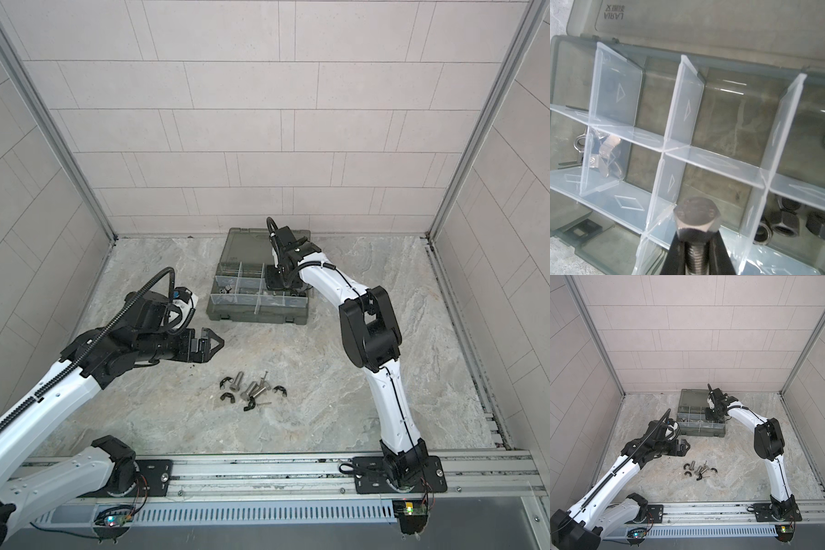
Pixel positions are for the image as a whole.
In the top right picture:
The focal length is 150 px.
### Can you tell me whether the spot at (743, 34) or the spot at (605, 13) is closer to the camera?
Closer: the spot at (743, 34)

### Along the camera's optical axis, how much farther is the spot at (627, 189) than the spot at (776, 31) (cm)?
Around 4.3 cm, I think.

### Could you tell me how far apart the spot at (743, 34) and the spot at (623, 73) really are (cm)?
It comes to 11.9 cm.

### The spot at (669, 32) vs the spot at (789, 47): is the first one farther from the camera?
Yes.

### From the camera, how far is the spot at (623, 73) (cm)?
I'd estimate 16.0 cm.

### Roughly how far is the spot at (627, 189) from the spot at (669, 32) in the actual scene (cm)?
Close to 16.8 cm.

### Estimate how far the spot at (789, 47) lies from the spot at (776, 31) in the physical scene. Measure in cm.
It's about 1.8 cm.

